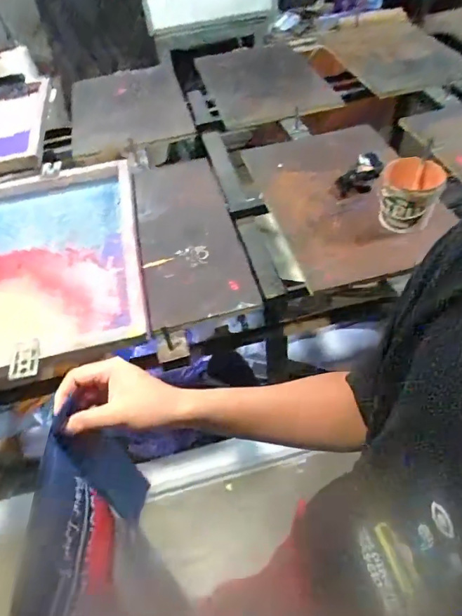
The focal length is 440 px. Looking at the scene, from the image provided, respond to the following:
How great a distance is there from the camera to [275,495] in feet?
5.156

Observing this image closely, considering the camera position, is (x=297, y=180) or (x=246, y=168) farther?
(x=246, y=168)

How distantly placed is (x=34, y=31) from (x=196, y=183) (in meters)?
1.712

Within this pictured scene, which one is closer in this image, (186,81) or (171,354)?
(171,354)

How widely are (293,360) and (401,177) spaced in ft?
2.754

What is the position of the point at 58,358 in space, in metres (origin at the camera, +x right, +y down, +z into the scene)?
(-0.333, 0.097, 0.853)

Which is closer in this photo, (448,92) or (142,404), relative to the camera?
(142,404)

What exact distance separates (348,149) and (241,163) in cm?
35.0

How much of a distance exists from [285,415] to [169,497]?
3.841 feet

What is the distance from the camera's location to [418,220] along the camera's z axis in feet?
3.358

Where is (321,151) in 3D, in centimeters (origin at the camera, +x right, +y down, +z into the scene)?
(28.7, -49.4, 139.8)

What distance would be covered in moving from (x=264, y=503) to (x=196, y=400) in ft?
4.063

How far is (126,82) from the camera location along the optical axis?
1.869 meters

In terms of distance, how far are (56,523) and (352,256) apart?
904 mm

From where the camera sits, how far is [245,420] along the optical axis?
0.485 metres

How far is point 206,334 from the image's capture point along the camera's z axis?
1.090 metres

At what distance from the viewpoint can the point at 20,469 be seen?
1.574 m

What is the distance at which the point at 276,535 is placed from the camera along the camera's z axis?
150.9 cm

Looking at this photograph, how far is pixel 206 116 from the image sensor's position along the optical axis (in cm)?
221.9

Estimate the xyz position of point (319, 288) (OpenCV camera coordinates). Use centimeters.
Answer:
(21.2, -4.8, 105.7)

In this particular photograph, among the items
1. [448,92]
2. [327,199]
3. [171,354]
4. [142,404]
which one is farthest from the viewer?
[448,92]

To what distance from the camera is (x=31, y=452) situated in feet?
5.087

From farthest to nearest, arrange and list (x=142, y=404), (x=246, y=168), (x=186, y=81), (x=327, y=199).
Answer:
1. (x=186, y=81)
2. (x=246, y=168)
3. (x=327, y=199)
4. (x=142, y=404)
